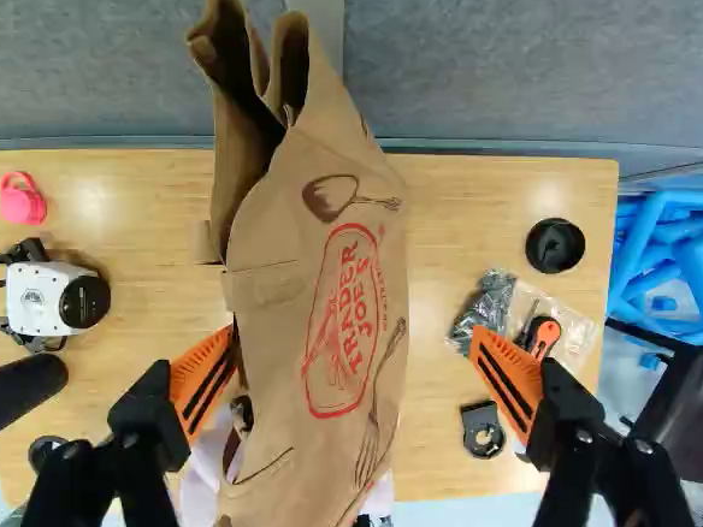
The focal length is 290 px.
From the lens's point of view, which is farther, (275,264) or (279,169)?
(275,264)

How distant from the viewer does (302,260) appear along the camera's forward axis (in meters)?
0.186

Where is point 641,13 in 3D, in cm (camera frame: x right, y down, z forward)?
(21.4, -18.5, 20.0)

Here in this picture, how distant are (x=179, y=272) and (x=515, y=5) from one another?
0.501 m

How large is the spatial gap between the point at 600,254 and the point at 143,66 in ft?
2.223

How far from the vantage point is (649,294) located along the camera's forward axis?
1.235m

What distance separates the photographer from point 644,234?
1.009 metres

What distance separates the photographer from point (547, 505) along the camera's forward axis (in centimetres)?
8.1

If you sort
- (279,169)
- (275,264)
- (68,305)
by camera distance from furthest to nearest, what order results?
(68,305) → (275,264) → (279,169)

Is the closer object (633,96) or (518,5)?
(518,5)

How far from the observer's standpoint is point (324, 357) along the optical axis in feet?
0.830

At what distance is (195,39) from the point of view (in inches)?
4.62

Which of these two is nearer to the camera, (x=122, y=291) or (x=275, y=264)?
(x=275, y=264)

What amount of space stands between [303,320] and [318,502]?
0.145m

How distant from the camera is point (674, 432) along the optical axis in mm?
827

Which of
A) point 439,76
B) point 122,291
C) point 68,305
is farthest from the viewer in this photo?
point 122,291

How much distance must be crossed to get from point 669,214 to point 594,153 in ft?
2.986

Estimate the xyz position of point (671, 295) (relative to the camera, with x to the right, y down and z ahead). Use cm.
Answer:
(143.3, 14.3, 122.2)

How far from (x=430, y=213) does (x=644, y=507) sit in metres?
0.412

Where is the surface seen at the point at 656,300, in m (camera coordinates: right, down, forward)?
(1.363, 0.164, 1.224)

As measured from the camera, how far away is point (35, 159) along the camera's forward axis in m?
0.430

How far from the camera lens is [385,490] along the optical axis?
0.421m

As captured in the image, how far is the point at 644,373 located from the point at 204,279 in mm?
1848
